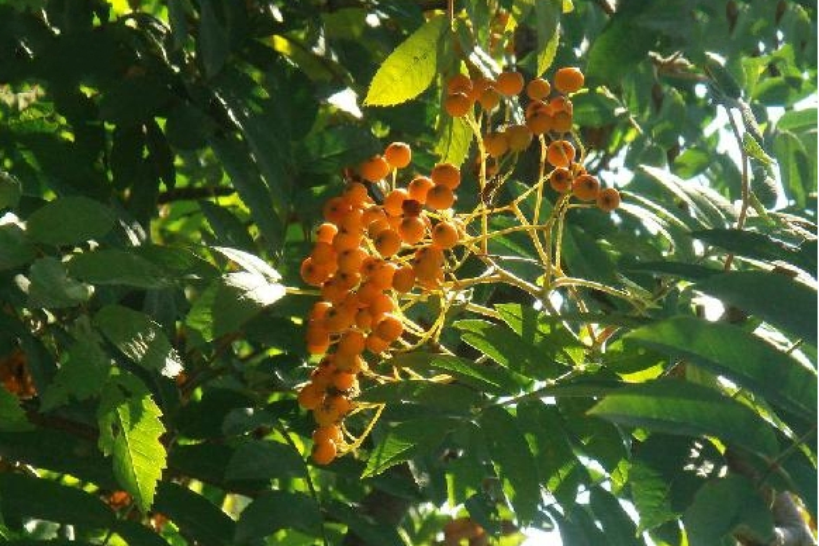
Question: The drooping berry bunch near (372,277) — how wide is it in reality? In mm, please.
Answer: The drooping berry bunch near (372,277): about 44 millimetres.

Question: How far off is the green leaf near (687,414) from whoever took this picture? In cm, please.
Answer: Close to 63.2 centimetres.

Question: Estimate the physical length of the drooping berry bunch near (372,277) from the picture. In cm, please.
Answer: Roughly 11.0 centimetres.

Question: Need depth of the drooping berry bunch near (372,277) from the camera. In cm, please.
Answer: I'd say 75.8 centimetres.

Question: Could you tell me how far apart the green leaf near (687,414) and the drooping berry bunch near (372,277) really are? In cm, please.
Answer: Around 15.9 centimetres.

